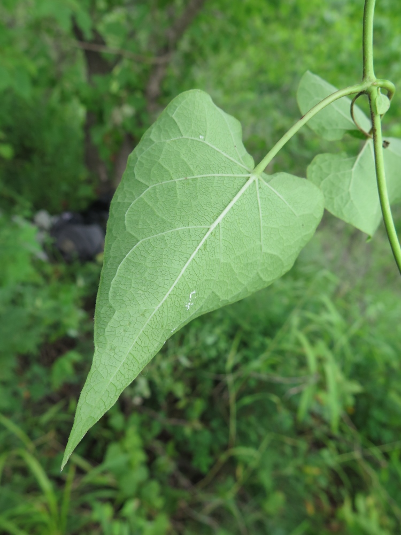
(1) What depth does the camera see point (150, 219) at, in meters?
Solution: 0.36 metres
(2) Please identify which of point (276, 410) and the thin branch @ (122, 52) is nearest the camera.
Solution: Point (276, 410)
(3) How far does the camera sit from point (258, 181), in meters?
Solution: 0.42 metres
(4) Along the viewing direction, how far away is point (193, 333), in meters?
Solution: 1.66 metres
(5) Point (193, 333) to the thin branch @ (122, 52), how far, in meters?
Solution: 1.60 metres
